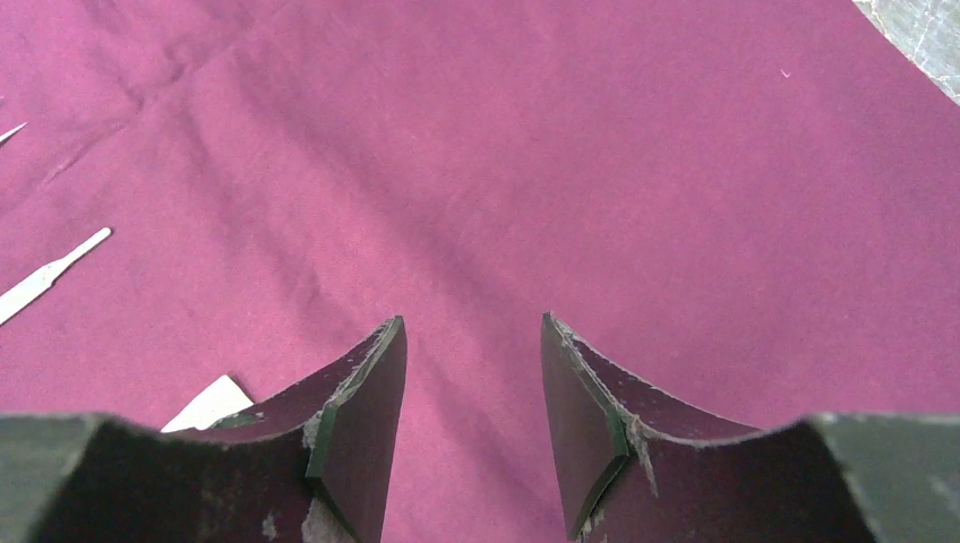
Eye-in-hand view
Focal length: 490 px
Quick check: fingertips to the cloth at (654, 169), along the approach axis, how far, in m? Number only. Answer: 0.116
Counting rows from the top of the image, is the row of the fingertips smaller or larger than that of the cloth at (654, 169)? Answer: Larger.
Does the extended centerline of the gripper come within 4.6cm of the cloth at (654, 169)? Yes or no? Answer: No.
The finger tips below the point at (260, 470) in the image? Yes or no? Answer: No.
